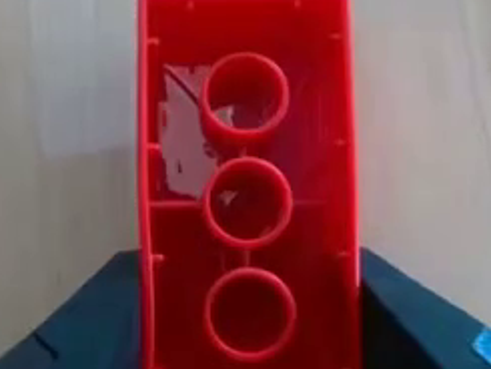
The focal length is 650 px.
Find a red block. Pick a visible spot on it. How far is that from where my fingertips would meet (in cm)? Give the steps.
Where the fingertips would meet: at (240, 280), depth ≈ 10.9 cm
Red block: at (249, 213), depth ≈ 9.4 cm
Ahead = object depth - fingertip depth = 9.4 - 10.9 = -1.5 cm
Right of the fingertips ≈ 0.0 cm
Down from the fingertips ≈ -1.2 cm
Total distance = √(ahead² + right² + down²) = √((-1.5)² + 0.0² + (-1.2)²) = 1.9 cm
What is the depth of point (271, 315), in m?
0.091
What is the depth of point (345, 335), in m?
0.089
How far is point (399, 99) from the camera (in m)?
0.114
